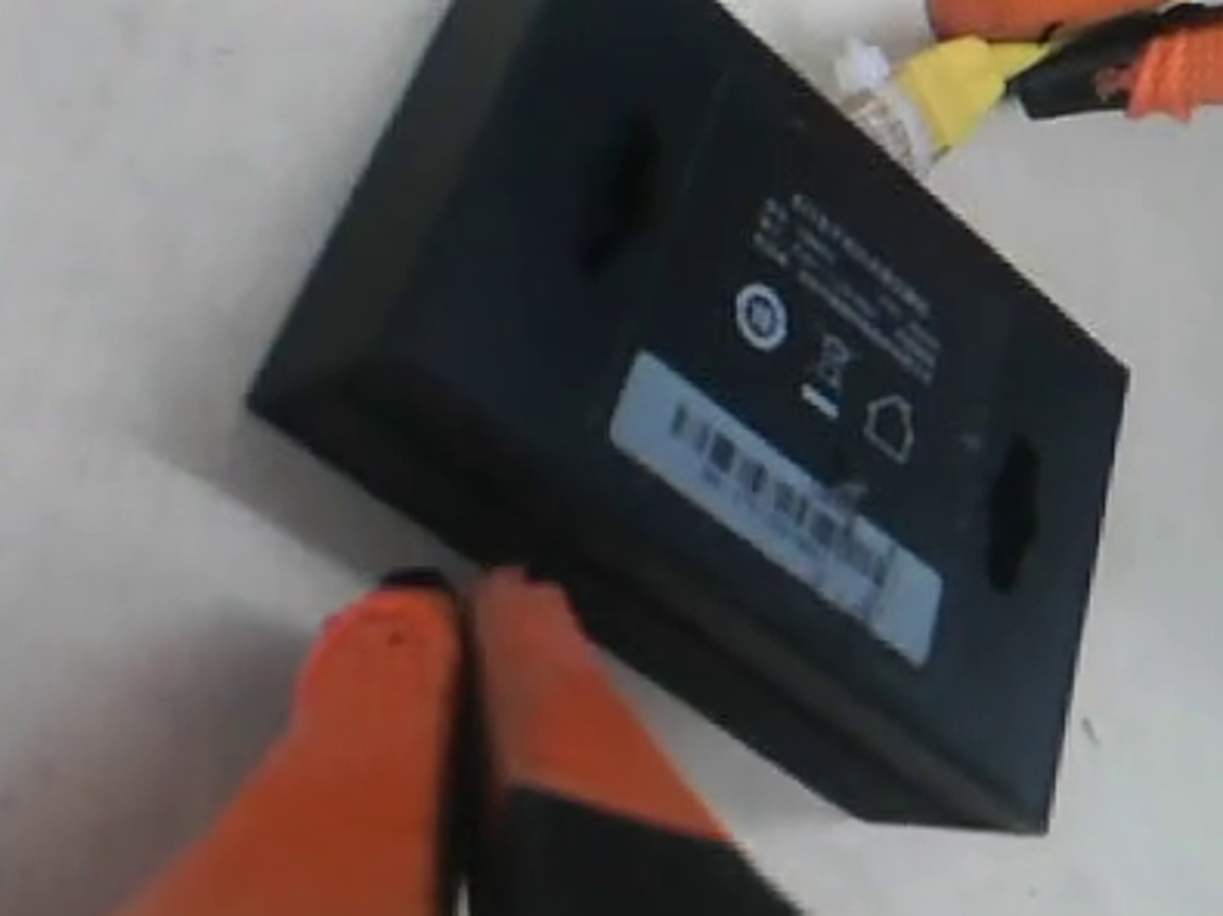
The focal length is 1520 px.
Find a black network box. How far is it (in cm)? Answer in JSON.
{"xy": [630, 326], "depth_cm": 12.6}
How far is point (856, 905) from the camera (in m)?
0.155
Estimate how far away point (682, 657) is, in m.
0.137
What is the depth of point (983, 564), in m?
0.144
